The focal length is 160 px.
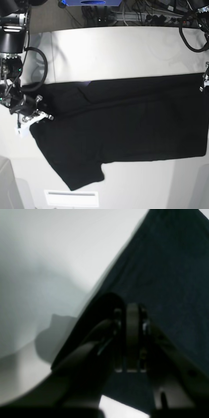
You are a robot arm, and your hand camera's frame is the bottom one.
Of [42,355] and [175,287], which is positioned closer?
[42,355]

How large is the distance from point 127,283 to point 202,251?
0.17 m

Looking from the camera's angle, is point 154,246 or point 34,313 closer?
point 34,313

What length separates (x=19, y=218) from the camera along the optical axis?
0.620 ft

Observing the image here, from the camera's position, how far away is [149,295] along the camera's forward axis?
7.94 inches

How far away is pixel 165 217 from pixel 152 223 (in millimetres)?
32

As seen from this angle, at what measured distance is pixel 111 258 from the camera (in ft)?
0.67

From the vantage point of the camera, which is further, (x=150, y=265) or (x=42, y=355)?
(x=150, y=265)

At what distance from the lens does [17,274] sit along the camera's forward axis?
0.17m

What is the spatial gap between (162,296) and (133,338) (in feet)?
0.43

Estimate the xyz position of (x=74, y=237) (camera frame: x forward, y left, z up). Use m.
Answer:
(0.198, 0.035, 0.091)

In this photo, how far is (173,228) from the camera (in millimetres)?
250

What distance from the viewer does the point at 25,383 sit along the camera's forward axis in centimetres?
14.6

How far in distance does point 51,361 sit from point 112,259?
0.14m

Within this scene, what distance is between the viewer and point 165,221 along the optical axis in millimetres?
249

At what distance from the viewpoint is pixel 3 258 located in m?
0.17

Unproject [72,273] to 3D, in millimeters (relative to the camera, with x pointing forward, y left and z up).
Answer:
(184, 35, 45)

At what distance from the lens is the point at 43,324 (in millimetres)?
163

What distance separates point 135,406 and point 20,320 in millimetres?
142

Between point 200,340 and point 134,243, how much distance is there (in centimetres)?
16.4

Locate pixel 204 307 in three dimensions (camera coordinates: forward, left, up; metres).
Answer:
(0.220, -0.152, 0.010)
